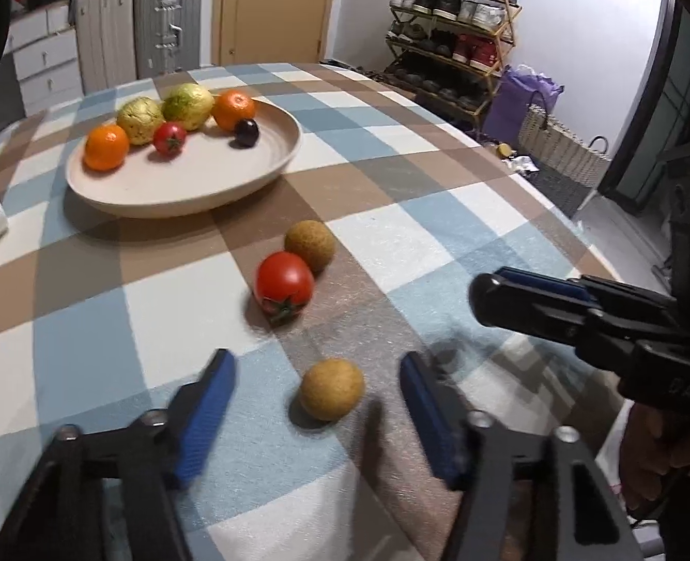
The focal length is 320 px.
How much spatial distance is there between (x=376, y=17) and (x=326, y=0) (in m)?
0.553

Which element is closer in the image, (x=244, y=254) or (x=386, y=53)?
(x=244, y=254)

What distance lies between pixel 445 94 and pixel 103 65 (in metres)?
2.046

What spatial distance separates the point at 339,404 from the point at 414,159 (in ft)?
1.011

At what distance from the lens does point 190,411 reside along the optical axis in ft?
0.249

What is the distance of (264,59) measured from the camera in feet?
7.377

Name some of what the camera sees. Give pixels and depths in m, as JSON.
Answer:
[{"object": "wide beige plate", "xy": [201, 196], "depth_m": 0.190}, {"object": "round brown fruit", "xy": [332, 390], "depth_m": 0.132}, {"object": "red tomato", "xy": [284, 284], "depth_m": 0.165}]

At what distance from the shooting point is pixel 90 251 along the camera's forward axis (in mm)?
179

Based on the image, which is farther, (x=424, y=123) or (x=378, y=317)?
(x=424, y=123)

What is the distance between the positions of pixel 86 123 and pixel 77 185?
24.2cm

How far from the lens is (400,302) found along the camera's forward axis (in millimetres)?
207

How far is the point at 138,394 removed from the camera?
13.1 cm

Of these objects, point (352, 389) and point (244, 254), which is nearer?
point (352, 389)

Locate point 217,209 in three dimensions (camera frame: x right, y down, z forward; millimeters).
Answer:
(-99, -56, 232)

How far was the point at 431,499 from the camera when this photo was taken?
0.421 feet

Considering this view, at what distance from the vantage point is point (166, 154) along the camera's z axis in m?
0.258

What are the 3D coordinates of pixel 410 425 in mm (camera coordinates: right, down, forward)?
(36, 77, 154)

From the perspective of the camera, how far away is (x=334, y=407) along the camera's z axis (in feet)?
0.431
